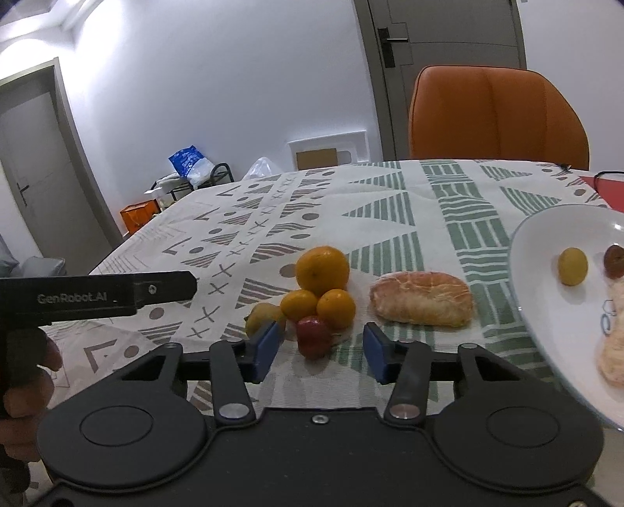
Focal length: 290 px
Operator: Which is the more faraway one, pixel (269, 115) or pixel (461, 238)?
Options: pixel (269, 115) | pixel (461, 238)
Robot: pixel (269, 115)
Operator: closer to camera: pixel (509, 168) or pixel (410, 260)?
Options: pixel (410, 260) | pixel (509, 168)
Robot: pixel (410, 260)
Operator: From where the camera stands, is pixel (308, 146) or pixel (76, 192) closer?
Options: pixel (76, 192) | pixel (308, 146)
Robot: pixel (308, 146)
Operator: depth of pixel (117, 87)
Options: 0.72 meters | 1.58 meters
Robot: 1.58 meters
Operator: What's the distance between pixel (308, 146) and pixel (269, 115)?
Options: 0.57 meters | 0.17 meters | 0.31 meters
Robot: 0.31 meters
